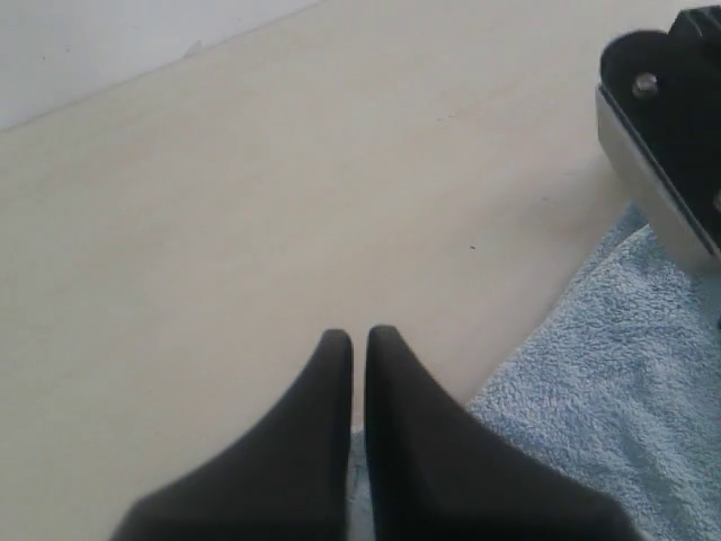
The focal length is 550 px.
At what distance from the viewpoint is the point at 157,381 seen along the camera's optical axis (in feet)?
1.051

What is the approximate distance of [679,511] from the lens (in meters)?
0.268

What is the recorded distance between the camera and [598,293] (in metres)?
0.328

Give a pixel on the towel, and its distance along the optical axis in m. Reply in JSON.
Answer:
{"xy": [631, 384], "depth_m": 0.303}

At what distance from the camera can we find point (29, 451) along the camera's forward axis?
0.295 m

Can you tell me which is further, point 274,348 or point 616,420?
point 274,348

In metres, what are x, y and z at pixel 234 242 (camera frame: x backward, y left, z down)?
(-0.387, 0.086, -0.002)

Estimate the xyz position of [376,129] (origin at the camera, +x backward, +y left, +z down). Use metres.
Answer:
(-0.466, -0.015, -0.098)

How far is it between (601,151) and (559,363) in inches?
8.11

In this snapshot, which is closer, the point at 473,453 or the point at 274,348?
the point at 473,453

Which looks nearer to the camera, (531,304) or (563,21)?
(531,304)

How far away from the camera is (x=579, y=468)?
28.1 centimetres

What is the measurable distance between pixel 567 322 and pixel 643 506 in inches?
3.81

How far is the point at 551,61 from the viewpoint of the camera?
517 millimetres

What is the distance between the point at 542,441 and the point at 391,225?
6.80 inches

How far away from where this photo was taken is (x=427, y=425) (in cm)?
7.7

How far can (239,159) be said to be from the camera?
446 mm

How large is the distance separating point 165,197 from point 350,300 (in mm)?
171

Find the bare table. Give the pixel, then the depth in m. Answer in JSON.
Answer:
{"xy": [224, 191], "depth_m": 0.422}
